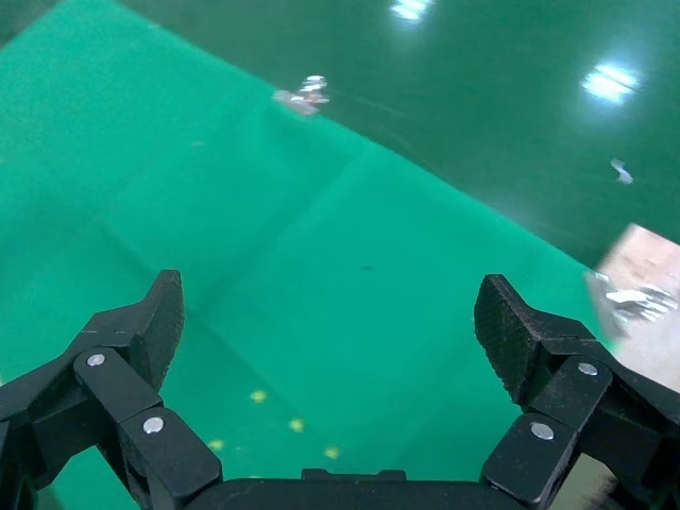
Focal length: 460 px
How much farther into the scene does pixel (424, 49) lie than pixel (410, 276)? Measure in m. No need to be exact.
about 0.12 metres

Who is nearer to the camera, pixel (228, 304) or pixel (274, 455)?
pixel (274, 455)

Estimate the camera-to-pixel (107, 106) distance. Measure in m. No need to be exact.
about 0.78 metres

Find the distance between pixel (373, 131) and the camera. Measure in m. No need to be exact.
about 0.64 metres

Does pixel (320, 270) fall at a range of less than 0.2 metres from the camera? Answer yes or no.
no

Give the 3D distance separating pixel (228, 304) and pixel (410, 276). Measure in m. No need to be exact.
about 0.23 metres

